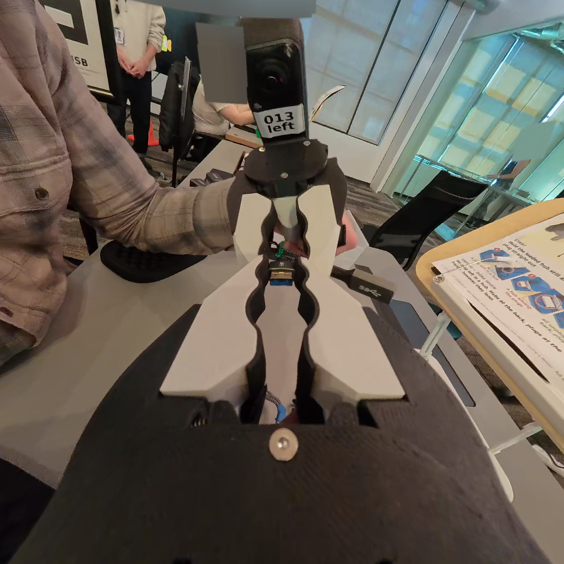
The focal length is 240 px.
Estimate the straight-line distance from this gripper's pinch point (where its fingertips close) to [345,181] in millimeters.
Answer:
88

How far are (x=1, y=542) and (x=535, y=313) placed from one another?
506 millimetres

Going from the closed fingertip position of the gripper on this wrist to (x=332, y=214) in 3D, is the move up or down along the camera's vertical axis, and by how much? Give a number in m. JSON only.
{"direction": "up", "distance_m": 0.034}

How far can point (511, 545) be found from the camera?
0.04 m

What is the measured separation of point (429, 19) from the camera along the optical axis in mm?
3673

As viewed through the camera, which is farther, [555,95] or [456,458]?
[555,95]

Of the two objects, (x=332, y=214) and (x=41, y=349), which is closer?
(x=332, y=214)

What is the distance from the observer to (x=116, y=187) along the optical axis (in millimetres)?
341

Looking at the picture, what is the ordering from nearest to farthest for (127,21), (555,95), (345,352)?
(345,352), (127,21), (555,95)

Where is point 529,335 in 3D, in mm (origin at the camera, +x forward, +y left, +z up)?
(245, -256, -56)

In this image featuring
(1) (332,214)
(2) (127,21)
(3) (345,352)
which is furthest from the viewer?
(2) (127,21)

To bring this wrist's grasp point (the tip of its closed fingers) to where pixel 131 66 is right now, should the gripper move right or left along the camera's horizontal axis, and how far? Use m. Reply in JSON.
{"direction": "left", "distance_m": 1.167}

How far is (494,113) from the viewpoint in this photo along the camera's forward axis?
14.708 ft

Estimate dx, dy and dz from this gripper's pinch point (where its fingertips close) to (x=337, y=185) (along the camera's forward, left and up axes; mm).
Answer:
(33, -44, 61)

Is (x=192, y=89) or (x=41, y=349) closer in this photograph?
(x=41, y=349)

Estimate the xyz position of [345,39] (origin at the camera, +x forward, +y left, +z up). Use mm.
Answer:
(3798, -1025, 3892)

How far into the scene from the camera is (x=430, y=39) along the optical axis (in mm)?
3797

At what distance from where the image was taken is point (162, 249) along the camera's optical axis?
40.6cm

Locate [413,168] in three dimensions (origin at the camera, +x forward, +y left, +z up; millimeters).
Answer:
(4721, -2629, 2259)

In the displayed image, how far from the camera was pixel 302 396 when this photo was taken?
314 mm

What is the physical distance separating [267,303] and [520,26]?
480.9 centimetres

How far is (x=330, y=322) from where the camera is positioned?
0.09m

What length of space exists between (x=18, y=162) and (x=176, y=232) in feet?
0.55

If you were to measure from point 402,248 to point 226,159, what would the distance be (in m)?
1.18

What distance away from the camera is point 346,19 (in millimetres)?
3659

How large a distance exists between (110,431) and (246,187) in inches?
7.28

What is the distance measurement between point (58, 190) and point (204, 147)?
2170 millimetres
